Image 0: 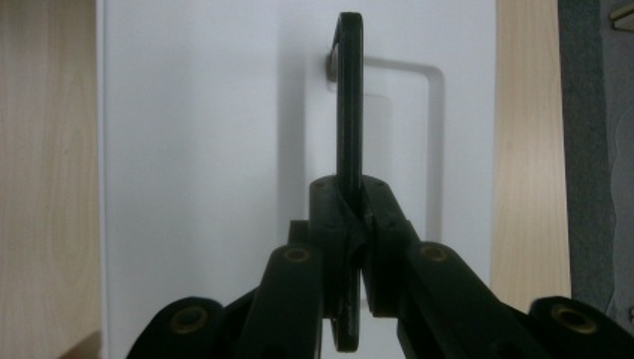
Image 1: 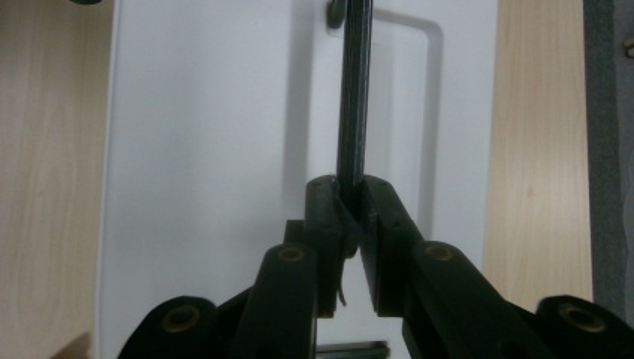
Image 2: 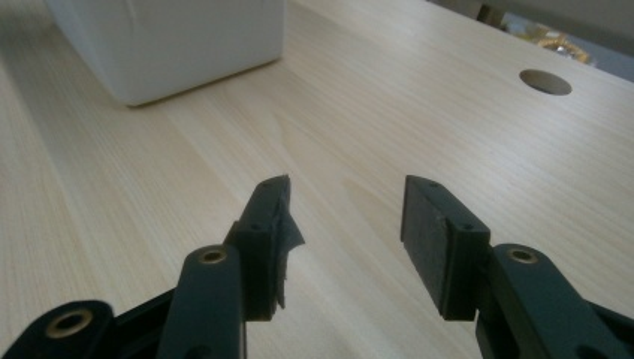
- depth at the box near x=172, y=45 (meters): 0.26
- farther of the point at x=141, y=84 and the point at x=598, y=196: point at x=141, y=84
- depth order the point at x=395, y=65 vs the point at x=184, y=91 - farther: point at x=395, y=65
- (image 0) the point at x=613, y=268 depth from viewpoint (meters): 1.28
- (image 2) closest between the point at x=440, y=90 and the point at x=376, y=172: point at x=376, y=172
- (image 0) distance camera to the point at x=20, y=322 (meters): 0.26
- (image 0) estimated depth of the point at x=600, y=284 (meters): 1.26
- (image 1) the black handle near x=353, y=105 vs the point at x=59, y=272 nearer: black handle near x=353, y=105
